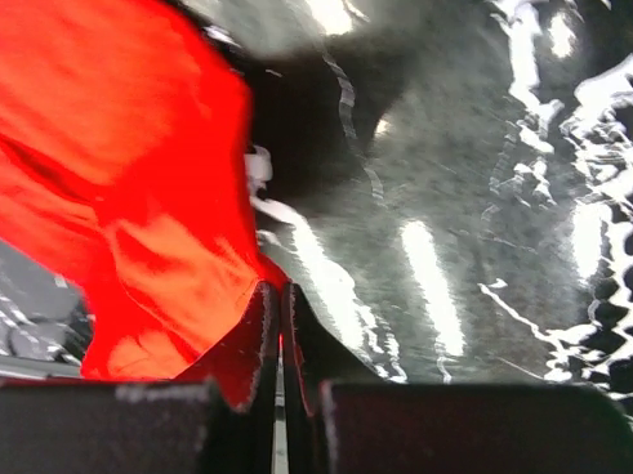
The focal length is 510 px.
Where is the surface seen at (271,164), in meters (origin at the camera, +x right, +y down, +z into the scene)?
(-0.020, -0.032, 0.219)

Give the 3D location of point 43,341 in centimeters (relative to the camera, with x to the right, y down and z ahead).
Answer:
(-26.8, 10.3, 48.0)

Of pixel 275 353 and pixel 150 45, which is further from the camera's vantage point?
pixel 150 45

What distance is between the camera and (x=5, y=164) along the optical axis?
0.879 feet

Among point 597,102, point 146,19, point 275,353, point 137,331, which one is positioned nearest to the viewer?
point 275,353

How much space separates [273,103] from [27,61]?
0.376ft

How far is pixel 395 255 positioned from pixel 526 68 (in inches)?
4.01

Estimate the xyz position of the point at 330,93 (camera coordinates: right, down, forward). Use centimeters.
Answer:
(0.5, -5.3, 18.5)

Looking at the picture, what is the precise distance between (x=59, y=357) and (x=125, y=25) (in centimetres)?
41.8

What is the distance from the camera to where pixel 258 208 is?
242 mm

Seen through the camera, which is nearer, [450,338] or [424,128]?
[424,128]

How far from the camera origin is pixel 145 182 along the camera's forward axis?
237mm

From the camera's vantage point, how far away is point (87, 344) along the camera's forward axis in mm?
443

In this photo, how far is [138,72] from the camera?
0.200 metres

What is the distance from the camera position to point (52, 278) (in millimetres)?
372

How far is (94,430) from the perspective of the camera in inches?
1.25

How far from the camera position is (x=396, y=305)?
0.853ft

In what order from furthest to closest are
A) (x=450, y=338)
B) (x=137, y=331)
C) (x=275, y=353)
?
(x=137, y=331)
(x=450, y=338)
(x=275, y=353)

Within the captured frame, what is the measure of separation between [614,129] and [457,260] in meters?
0.083

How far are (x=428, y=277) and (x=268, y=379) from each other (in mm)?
166

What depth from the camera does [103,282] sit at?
31.4cm

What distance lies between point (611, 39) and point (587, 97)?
0.018 metres
